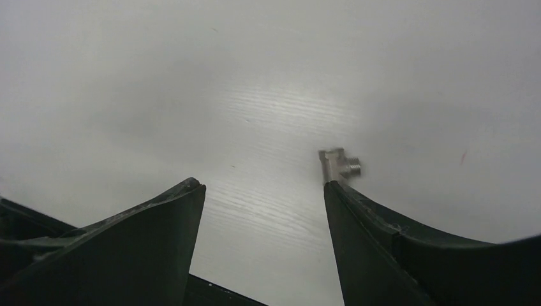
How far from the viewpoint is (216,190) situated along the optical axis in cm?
32.8

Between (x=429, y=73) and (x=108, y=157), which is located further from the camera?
(x=108, y=157)

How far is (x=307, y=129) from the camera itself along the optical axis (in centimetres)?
29.8

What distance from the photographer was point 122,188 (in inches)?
14.52

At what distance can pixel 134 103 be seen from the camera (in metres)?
0.36

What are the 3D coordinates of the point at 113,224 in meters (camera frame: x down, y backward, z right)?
(0.022, -0.084, -0.047)

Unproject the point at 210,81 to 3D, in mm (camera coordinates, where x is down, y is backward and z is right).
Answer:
(-85, -333, -70)

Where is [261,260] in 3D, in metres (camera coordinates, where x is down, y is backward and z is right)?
(0.124, -0.313, -0.007)

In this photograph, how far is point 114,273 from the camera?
2.43 inches

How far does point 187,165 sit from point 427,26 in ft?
0.99

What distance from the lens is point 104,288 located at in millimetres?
60

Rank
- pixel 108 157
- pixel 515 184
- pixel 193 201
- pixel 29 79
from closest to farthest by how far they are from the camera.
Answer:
pixel 193 201 < pixel 515 184 < pixel 108 157 < pixel 29 79

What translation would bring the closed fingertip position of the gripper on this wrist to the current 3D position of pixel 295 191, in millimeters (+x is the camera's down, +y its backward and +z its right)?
(25, -151, 32)

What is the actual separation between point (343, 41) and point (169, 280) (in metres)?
0.28

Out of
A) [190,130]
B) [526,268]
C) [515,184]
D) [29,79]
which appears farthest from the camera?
[29,79]

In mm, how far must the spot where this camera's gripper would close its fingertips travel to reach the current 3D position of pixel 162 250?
69

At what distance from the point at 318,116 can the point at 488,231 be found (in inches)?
7.51

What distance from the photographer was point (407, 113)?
0.27 metres

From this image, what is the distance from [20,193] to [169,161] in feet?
0.89

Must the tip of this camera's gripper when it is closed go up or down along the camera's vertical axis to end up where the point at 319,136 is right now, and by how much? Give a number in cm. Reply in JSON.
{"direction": "up", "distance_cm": 3.5}

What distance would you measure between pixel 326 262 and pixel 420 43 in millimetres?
246

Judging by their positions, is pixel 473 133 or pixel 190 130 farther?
pixel 190 130

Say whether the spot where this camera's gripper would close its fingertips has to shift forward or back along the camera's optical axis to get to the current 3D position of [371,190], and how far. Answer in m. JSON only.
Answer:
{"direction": "forward", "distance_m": 0.130}

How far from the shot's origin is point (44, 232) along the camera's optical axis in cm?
39.9

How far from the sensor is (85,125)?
0.39 meters

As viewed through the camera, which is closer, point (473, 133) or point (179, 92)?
point (473, 133)

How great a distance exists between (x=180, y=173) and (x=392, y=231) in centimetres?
30.3
